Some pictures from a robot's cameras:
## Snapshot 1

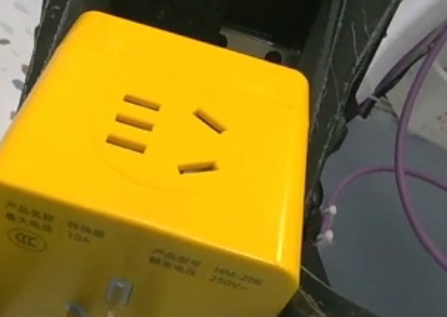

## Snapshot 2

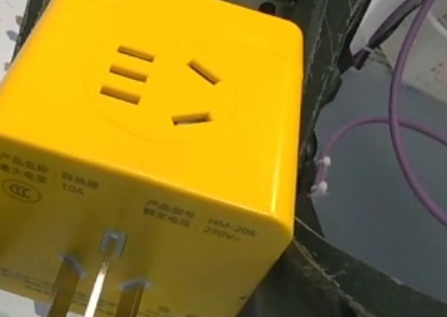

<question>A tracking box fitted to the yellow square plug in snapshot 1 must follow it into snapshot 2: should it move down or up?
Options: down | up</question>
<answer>up</answer>
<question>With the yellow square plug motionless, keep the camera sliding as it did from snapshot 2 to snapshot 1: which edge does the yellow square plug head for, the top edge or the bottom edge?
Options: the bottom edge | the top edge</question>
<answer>the bottom edge</answer>
